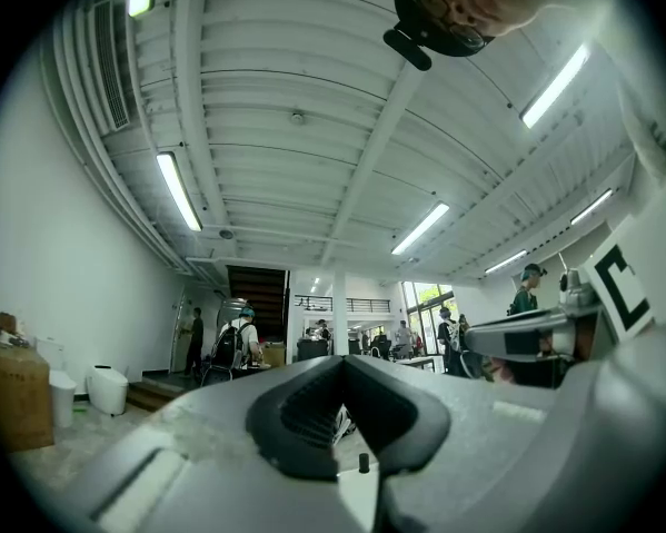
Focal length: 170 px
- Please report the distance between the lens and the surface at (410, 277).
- 3.78 metres.
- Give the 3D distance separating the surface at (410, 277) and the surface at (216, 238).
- Best guess: 4.16 metres.
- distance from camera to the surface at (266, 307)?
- Approximately 3.72 metres.
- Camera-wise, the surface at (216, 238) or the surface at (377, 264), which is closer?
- The surface at (216, 238) is the nearer one.
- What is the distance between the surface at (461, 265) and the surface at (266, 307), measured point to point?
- ~4.98 metres
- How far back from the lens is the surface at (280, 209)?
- About 2.17 metres from the camera.
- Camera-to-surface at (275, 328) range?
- Estimated at 3.84 metres.
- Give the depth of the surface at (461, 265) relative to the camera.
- I'd estimate 3.65 metres.
